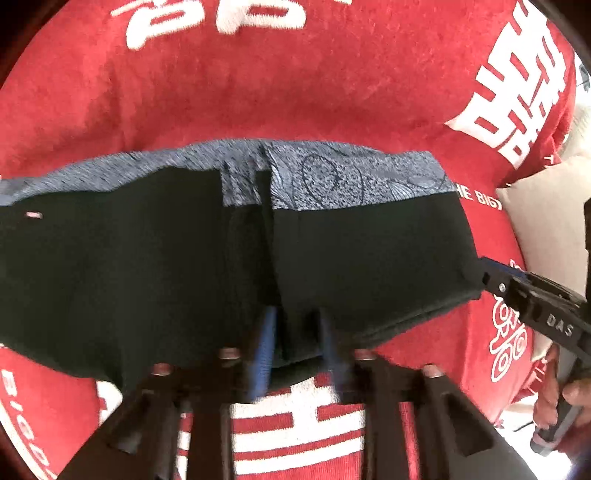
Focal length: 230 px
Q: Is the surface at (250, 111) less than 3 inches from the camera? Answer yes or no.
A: No.
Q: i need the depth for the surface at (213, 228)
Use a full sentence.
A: The range from the camera to the surface at (213, 228) is 5.8 inches.
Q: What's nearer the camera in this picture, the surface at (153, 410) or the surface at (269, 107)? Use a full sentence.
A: Between the surface at (153, 410) and the surface at (269, 107), the lens is nearest to the surface at (153, 410).
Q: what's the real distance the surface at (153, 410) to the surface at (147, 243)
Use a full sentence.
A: From the surface at (153, 410) to the surface at (147, 243) it is 4.8 inches.
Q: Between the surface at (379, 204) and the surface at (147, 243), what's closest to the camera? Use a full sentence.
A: Looking at the surface at (379, 204) and the surface at (147, 243), what sits nearer the lens is the surface at (147, 243).
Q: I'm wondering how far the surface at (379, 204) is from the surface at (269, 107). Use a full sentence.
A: Measured point to point, the surface at (269, 107) and the surface at (379, 204) are 5.3 inches apart.
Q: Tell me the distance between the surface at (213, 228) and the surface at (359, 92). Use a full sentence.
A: The distance separating the surface at (213, 228) and the surface at (359, 92) is roughly 7.1 inches.
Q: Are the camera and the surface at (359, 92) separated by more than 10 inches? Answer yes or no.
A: No.
